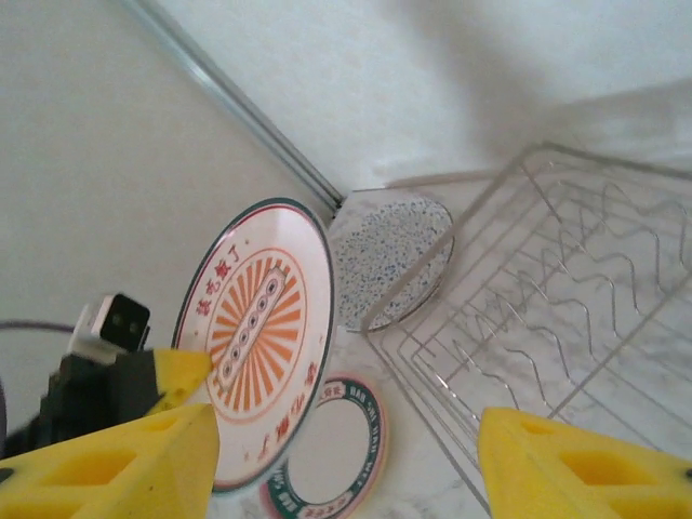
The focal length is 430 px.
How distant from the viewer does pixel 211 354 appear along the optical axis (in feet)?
0.996

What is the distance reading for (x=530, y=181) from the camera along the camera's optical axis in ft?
1.993

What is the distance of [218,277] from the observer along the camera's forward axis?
1.050 ft

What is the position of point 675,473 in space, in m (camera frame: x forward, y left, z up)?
(0.063, -0.049, -0.031)

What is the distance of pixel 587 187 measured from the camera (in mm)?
540

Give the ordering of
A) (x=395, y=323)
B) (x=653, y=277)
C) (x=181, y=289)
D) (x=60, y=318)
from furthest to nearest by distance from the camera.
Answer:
(x=181, y=289)
(x=60, y=318)
(x=395, y=323)
(x=653, y=277)

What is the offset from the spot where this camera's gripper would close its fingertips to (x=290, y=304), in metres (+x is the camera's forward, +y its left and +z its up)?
(0.161, 0.034, 0.011)

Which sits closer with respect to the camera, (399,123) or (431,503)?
(431,503)

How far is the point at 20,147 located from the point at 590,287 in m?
0.776

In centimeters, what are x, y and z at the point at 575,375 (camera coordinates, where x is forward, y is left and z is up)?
(42.4, -23.1, -11.3)

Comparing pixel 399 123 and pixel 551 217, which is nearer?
pixel 551 217

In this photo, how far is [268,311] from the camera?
0.269 m

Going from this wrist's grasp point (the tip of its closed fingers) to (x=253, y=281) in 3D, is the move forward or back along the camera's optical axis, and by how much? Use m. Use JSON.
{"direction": "forward", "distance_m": 0.200}

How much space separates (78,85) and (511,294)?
27.74 inches

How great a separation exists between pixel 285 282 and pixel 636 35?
40.1cm

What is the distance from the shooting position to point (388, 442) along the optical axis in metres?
0.513

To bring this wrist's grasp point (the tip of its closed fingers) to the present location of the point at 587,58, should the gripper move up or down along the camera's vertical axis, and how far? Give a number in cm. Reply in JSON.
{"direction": "up", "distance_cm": 24.5}

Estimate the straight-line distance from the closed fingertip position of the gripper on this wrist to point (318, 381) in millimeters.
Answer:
114

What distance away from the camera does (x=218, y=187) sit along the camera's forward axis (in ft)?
2.673

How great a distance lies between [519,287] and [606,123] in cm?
21.3

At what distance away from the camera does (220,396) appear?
0.278 metres

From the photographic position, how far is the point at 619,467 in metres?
0.069

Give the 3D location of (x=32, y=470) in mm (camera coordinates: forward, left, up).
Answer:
(63, 47, -31)

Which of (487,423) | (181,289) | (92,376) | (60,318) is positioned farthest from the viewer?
(181,289)

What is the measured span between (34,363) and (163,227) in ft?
0.930

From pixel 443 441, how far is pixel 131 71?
28.84 inches

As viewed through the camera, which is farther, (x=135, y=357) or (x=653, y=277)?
(x=653, y=277)
